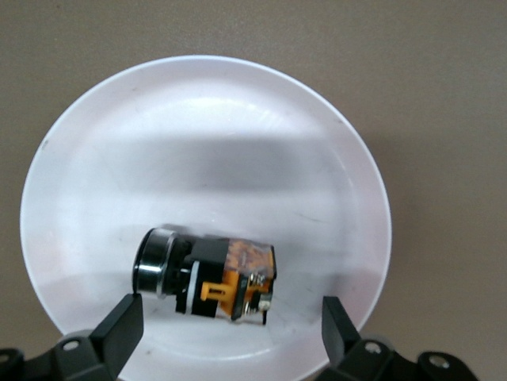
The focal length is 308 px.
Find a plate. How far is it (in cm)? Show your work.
Position in the image: (206, 159)
Edge pixels: (20, 218), (391, 218)
Span in pixels = 391 − 20 = 371 px
Real span ≈ 18.1 cm
Distance = focal length × real span ÷ span in pixels = 308 × 18.1 ÷ 371 = 15.0 cm
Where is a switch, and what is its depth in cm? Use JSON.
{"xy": [214, 274], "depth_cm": 14.0}
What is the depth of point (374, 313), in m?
0.19
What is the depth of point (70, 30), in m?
0.15
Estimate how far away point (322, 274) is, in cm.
17.8
